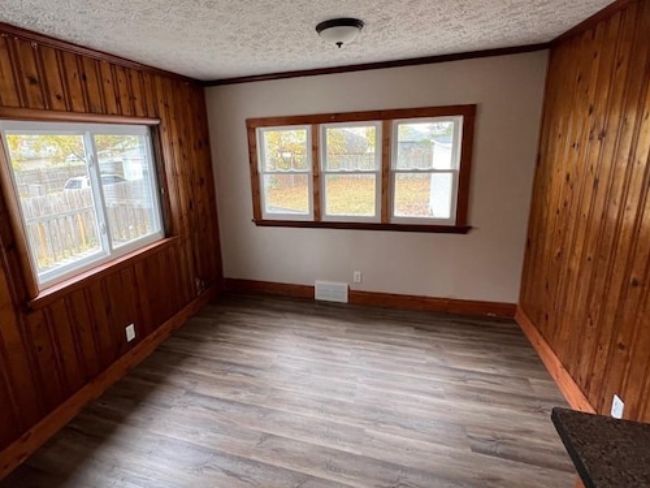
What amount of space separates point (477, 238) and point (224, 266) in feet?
8.96

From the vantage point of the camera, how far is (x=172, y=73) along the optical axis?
2.74m

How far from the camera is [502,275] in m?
3.28

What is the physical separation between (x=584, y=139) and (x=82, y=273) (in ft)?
11.2

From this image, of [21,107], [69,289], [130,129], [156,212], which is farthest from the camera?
[156,212]

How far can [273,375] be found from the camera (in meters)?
2.56

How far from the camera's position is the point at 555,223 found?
2.61m

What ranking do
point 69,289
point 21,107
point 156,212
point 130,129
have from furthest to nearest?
point 156,212 > point 130,129 > point 69,289 > point 21,107

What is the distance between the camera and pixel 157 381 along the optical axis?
2.45 metres

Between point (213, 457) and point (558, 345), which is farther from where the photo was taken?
point (558, 345)

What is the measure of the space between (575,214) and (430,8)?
1.62 metres

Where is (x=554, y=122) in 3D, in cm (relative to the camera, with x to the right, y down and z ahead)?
(172, -93, 262)

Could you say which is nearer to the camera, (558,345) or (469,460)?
(469,460)

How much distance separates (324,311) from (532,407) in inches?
70.7

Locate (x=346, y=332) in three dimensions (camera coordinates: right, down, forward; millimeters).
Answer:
(170, 790, 3133)

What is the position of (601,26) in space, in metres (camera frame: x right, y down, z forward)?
(1.62, -1.29, 2.02)

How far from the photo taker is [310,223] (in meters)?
3.49

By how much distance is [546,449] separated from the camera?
2.03 meters

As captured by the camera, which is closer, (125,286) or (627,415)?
(627,415)

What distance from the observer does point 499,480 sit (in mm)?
1845

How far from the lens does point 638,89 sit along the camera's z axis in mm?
1747

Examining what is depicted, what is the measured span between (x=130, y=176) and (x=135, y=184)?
84 millimetres

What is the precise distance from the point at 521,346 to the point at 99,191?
3529 mm
